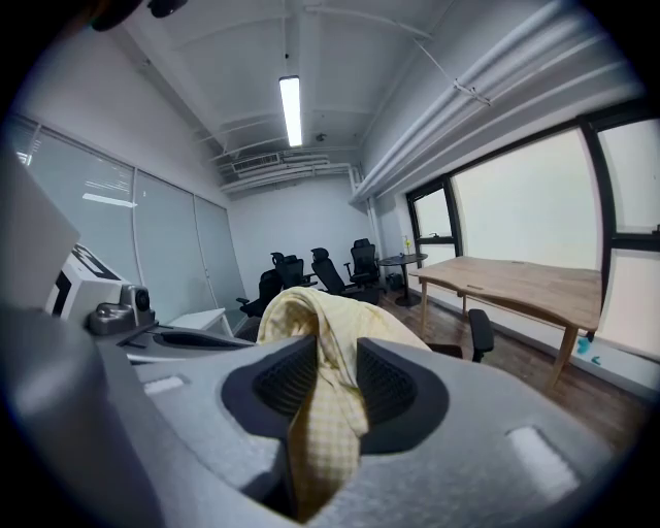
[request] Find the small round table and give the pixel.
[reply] (401, 262)
